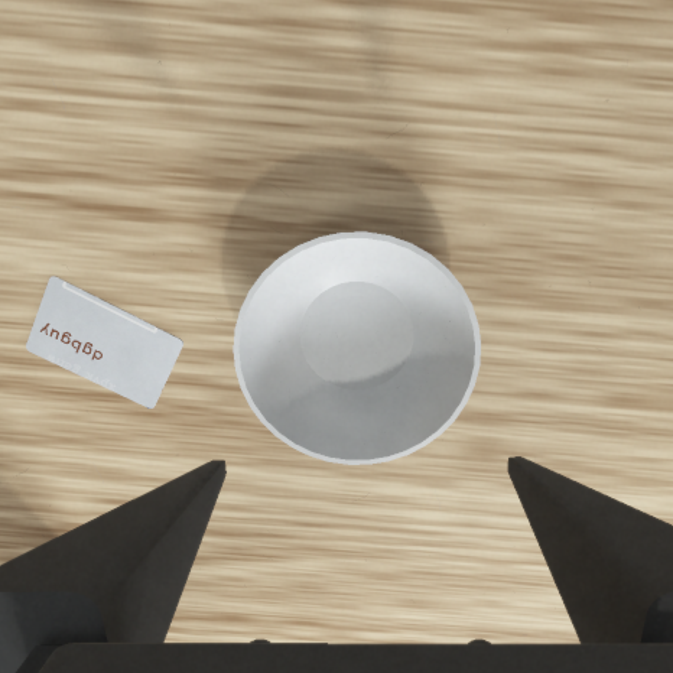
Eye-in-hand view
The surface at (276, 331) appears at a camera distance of 0.24 m.
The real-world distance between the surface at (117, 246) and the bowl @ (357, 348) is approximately 0.15 m.
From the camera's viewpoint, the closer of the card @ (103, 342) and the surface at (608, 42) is the surface at (608, 42).
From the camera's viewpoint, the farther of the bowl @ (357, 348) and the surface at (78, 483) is the surface at (78, 483).
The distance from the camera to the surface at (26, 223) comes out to 0.24 m.
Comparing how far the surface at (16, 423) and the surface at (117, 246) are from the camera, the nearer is the surface at (117, 246).
